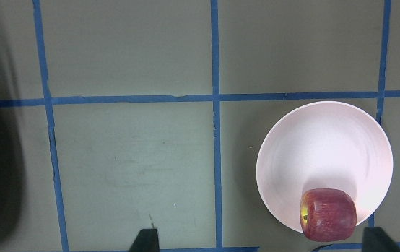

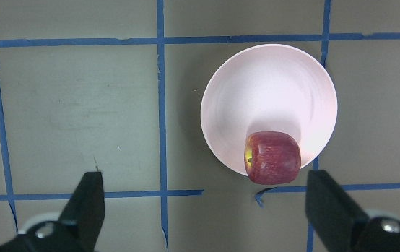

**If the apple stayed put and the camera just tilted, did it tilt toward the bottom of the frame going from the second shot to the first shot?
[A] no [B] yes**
A

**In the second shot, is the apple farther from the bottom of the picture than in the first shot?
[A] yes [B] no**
A

